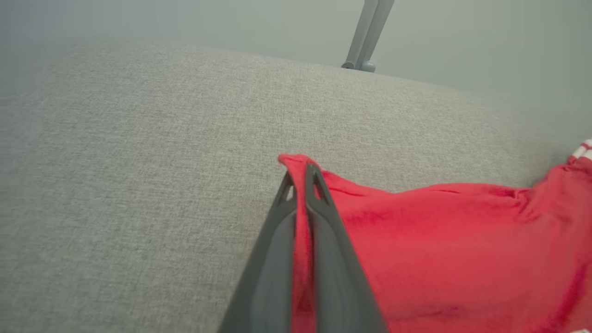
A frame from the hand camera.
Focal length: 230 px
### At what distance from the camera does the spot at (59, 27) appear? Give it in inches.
19.9

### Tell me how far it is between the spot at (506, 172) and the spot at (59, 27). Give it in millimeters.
890

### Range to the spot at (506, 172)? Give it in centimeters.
19.7

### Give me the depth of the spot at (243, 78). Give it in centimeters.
23.6

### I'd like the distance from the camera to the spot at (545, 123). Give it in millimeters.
281

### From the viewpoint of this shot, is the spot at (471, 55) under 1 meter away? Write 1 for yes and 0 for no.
1

